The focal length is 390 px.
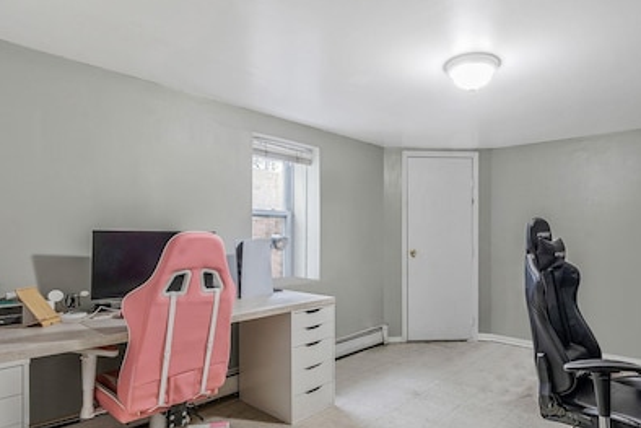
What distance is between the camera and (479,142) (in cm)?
399

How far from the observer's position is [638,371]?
1.30 m

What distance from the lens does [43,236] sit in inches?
96.4

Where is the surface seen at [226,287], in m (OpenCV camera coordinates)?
(-0.43, 0.37, 2.06)

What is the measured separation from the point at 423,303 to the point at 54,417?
10.6 feet

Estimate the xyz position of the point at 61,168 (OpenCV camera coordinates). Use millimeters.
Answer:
(-1399, -243, 2516)

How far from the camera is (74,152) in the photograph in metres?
2.56

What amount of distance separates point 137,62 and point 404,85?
159cm

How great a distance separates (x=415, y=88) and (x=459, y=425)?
88.1 inches

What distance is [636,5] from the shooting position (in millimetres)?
1485

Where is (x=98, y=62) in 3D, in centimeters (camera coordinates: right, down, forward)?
(-123, -87, 260)

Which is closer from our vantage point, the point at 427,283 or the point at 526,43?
the point at 526,43

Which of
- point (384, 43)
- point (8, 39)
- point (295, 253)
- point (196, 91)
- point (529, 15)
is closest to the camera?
point (529, 15)

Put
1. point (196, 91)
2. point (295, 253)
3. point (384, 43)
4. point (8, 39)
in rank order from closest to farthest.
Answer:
point (384, 43)
point (8, 39)
point (196, 91)
point (295, 253)

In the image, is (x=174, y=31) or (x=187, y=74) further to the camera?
(x=187, y=74)

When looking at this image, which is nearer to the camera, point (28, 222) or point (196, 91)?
point (28, 222)

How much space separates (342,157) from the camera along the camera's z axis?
4006mm

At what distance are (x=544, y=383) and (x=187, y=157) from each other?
2.62 meters

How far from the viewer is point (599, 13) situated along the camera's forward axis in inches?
61.9

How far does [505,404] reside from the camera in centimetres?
258

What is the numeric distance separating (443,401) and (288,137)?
2.48 m

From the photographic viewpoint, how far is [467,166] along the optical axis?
429cm

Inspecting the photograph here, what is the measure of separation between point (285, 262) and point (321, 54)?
2142 mm
